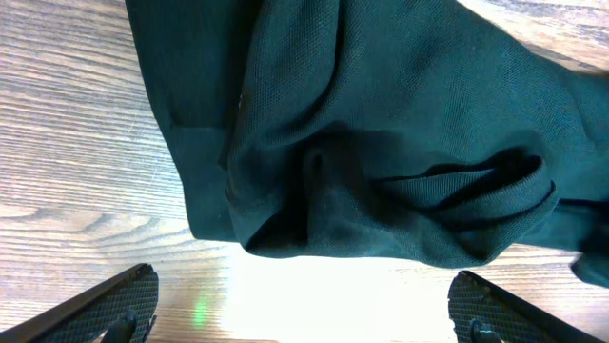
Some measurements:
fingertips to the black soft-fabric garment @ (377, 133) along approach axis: 8.4 cm
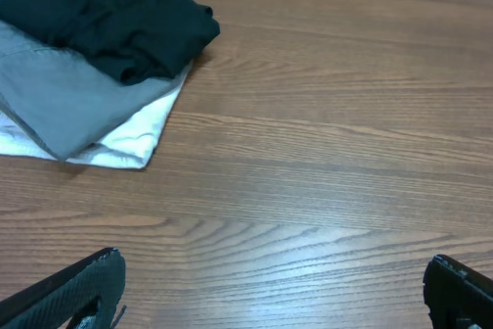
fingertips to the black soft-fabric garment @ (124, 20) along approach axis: 37.5 cm
